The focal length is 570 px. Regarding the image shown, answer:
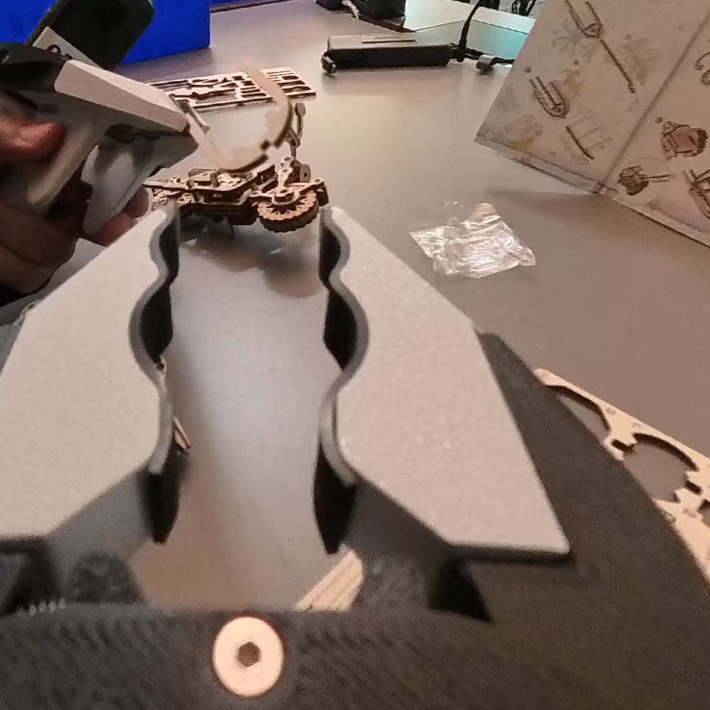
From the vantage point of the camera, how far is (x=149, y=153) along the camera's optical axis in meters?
0.211

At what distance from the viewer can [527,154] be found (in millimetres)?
395

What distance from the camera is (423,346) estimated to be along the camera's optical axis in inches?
3.69

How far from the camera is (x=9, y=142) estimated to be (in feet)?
0.646

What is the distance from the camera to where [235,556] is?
0.666 ft

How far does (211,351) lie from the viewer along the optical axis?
27.0 cm

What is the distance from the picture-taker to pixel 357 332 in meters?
0.098

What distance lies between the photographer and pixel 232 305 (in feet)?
0.969

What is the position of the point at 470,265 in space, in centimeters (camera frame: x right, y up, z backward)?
(6.1, 5.3, -33.1)

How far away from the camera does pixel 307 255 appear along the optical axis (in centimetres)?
33.3

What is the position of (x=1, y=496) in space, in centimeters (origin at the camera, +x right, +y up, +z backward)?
(-4.2, -1.6, -6.4)

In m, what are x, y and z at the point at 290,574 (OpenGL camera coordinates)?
(-0.023, -0.069, -0.201)
